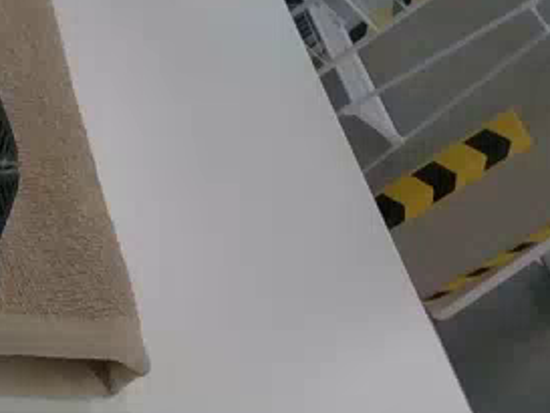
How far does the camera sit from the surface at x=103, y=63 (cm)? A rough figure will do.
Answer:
The depth is 40 cm.
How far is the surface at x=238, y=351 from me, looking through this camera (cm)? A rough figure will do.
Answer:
Estimated at 35 cm.
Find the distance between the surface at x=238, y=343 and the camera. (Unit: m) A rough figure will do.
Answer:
Approximately 0.36 m.
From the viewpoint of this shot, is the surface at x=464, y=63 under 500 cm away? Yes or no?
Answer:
yes
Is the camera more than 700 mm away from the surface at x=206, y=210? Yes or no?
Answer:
no
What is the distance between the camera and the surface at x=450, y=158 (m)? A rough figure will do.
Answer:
2.39 m, roughly.
